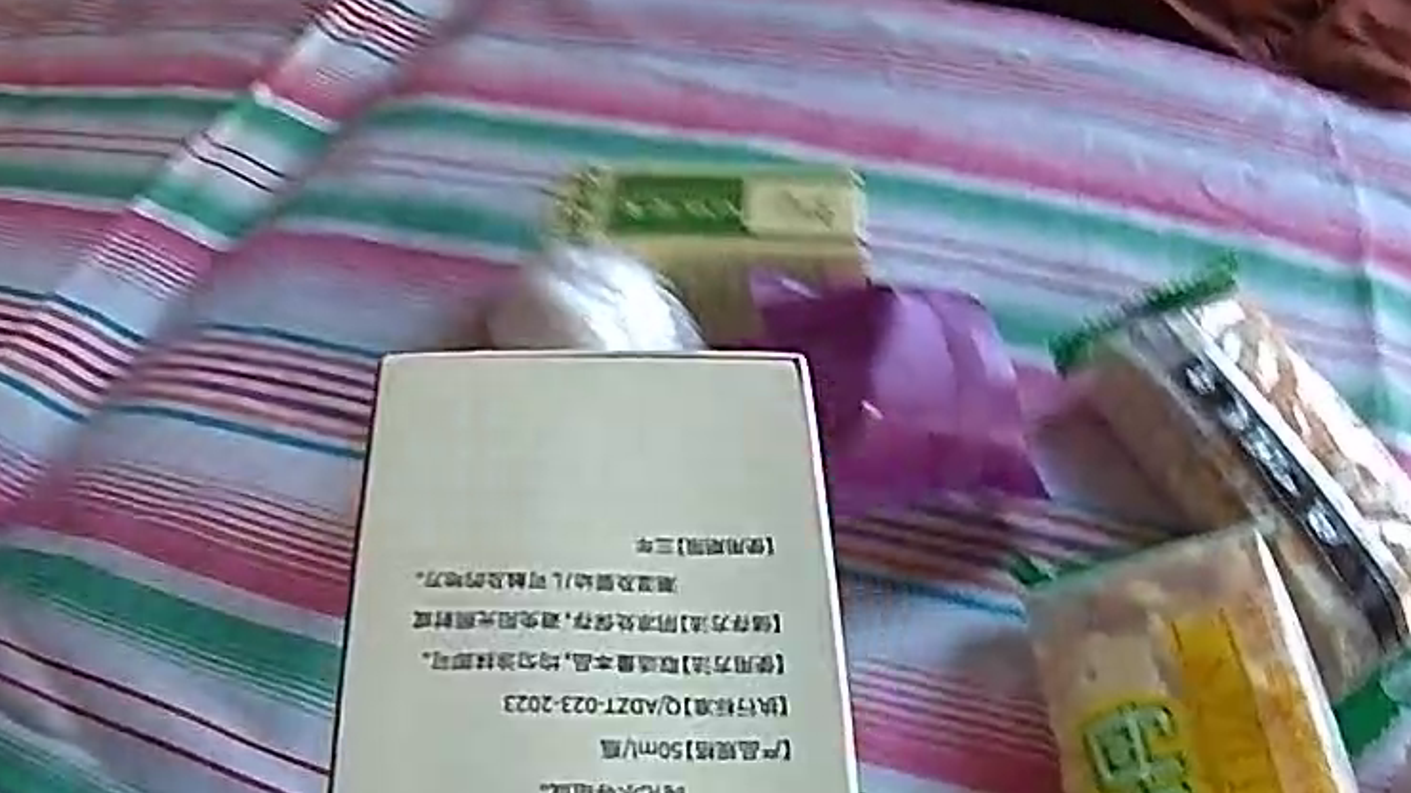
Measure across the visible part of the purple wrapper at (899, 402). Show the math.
Real size: about 4.3 cm
Edges: (890, 287), (908, 504)
Size in the image = sqrt((908 - 890)^2 + (504 - 287)^2) = 218 px
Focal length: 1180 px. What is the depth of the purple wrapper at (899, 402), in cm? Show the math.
Depth = focal length * real size / size in the image = 1180 * 4.3 / 218 = 23.3 cm
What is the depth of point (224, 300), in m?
0.30
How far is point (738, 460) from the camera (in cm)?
12.6
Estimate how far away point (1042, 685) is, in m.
0.20
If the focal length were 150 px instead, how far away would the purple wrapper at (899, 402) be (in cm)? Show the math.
Depth = focal length * real size / size in the image = 150 * 4.3 / 218 = 3.0 cm
